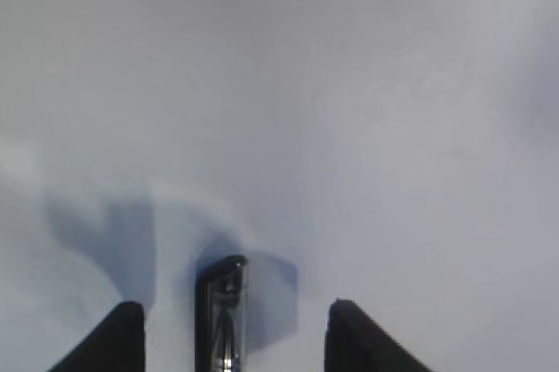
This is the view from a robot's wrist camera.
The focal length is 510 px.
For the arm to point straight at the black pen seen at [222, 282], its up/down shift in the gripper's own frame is 0.5 inches up.
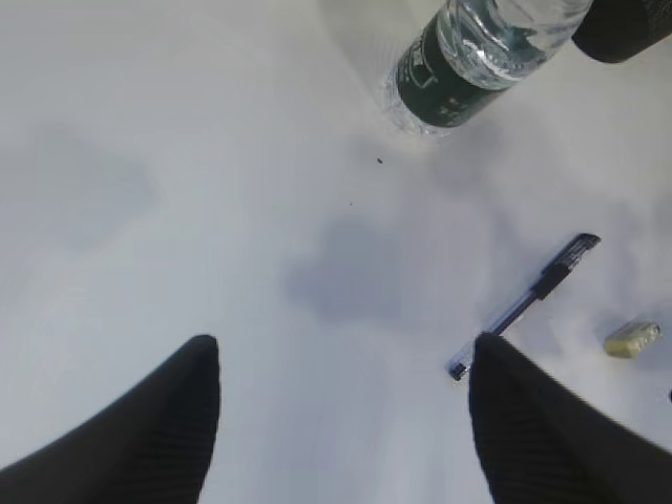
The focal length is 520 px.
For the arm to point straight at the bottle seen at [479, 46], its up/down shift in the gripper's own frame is 2.7 inches up.
